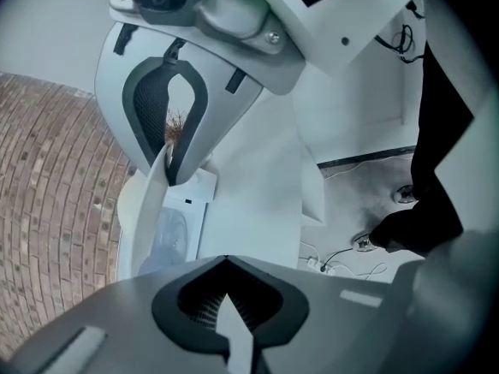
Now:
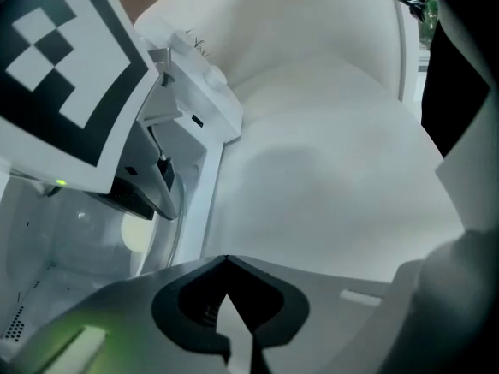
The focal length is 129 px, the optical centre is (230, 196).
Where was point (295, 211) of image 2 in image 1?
[224, 248]
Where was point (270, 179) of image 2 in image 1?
[220, 230]
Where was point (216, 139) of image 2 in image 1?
[200, 202]
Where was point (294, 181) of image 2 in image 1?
[226, 235]
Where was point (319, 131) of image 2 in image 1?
[243, 209]
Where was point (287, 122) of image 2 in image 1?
[233, 195]
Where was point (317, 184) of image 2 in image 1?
[232, 239]
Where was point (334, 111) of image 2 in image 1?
[255, 194]
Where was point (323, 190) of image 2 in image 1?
[233, 243]
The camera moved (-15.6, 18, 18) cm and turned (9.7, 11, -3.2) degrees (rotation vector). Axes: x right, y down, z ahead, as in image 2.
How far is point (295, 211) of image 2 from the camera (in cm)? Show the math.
Same point in image 1: (224, 248)
Lens distortion: small
Without the rotation = (224, 248) rotated by (-9.7, -11, 3.2) degrees = (193, 277)
Parallax in x = 193 - 295 = -102 px
Pixels from centre = 193 - 230 = -37 px
Depth = (focal length · move right - pixels from centre · move ahead) / parallax = (129 · (-15.6) - (-37) · 18) / (-102) = (-2012.4 - (-666)) / (-102) = -1346.4 / (-102) = 13.2 cm
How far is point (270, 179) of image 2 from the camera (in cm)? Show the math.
Same point in image 1: (220, 230)
Lens distortion: small
Without the rotation = (220, 230) rotated by (-9.7, -11, 3.2) degrees = (190, 255)
Parallax in x = 190 - 270 = -80 px
Pixels from centre = 190 - 230 = -40 px
Depth = (focal length · move right - pixels from centre · move ahead) / parallax = (129 · (-15.6) - (-40) · 18) / (-80) = (-2012.4 - (-720)) / (-80) = -1292.4 / (-80) = 16.2 cm
